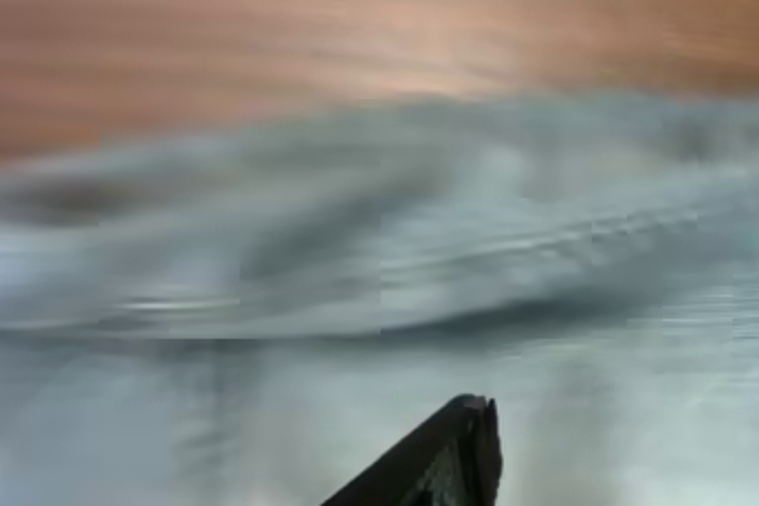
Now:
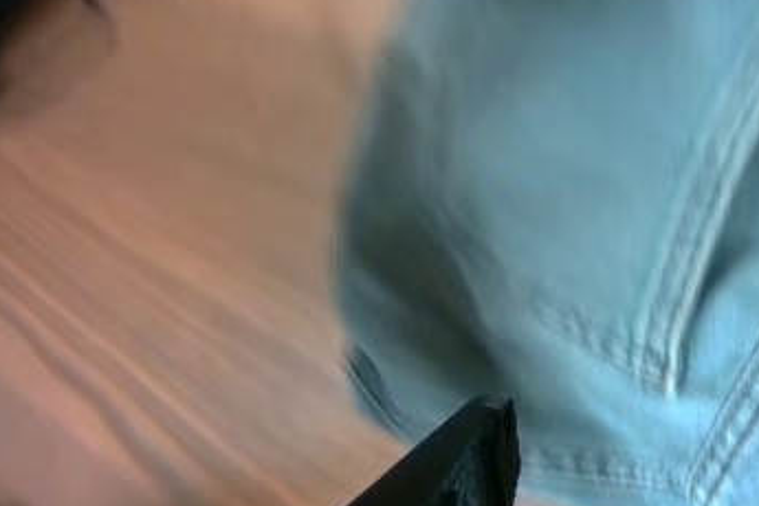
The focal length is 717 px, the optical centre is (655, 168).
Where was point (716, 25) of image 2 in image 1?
hidden
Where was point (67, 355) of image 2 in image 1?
out of view
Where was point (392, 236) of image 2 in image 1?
out of view
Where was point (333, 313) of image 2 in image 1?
out of view
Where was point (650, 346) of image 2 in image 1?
out of view
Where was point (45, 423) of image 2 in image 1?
out of view
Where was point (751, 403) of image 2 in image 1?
out of view
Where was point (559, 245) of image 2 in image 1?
out of view
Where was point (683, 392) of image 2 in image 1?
out of view
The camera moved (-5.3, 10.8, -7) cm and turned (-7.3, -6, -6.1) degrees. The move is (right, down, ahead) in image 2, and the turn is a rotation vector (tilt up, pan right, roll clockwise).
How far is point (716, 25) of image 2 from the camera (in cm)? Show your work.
Match in image 1: hidden, so can't triangulate
Estimated depth ≈ 26.7 cm
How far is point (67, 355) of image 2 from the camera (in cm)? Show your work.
Match in image 1: out of view, so can't triangulate
Estimated depth ≈ 40.7 cm
